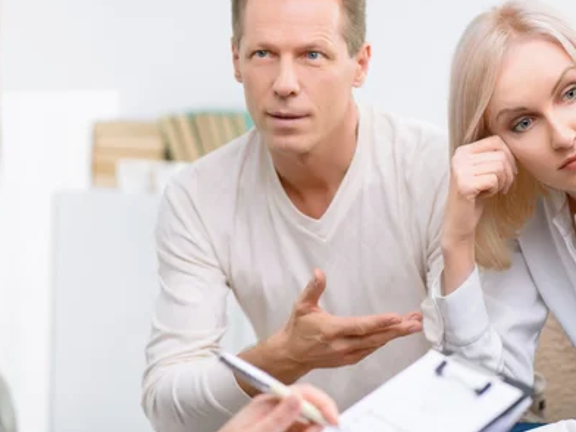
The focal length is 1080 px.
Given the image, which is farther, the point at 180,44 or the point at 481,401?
the point at 180,44

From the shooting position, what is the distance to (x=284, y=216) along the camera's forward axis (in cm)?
167

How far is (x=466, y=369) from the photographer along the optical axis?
119 cm

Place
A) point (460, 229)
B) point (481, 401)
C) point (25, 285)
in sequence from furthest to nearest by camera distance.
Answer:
point (25, 285) > point (460, 229) > point (481, 401)

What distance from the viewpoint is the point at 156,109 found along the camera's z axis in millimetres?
3116

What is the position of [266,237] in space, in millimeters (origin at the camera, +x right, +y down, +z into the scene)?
(-33, 33, 1685)

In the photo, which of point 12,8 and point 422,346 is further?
point 12,8

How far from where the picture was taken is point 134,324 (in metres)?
2.82

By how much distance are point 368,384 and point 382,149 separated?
370 mm

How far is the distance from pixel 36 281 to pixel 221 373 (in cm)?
153

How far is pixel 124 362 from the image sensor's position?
2.84 m

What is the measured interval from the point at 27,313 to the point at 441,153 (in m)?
1.60

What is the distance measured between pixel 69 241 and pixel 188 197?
4.30ft

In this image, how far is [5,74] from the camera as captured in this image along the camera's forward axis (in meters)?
3.12

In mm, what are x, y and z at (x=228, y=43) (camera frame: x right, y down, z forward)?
(-162, -472, 2966)

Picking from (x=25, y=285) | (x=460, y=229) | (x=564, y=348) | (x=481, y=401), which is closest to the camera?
(x=481, y=401)

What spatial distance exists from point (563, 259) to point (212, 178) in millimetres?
568

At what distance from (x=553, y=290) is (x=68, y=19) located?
2085mm

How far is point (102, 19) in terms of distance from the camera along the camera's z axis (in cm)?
315

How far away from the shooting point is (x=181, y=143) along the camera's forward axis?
9.66 feet

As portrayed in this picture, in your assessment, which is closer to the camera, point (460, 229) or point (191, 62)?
point (460, 229)

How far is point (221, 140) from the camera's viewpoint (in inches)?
113

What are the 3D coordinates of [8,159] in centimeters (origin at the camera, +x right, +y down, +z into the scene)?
(-74, -15, 290)
